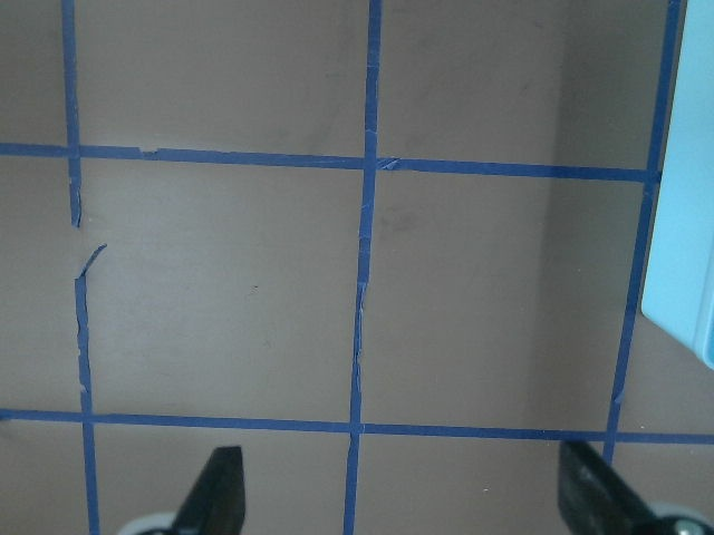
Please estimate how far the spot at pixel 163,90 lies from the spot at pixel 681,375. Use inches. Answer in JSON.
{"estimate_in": 20.3}
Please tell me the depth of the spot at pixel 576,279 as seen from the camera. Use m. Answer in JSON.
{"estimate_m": 0.453}
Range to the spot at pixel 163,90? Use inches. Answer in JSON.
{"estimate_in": 16.5}
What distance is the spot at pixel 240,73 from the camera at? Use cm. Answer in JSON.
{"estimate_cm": 41.7}
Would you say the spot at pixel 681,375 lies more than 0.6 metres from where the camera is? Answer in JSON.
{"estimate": false}
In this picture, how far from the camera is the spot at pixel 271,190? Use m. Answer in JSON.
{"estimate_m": 0.436}
